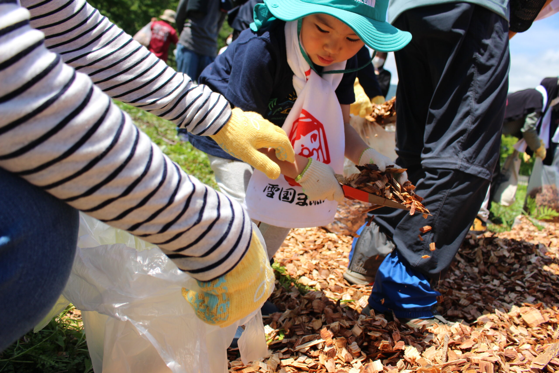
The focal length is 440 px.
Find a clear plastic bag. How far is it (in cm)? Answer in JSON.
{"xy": [372, 140], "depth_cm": 137.7}
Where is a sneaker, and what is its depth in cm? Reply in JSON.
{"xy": [428, 321], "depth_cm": 90.7}
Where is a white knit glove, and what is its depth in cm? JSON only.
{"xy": [380, 162], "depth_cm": 91.9}
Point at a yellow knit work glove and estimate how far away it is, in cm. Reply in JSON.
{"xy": [235, 289], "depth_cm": 53.4}
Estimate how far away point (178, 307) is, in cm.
64.6
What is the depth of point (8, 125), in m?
0.407
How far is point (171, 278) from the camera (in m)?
0.639
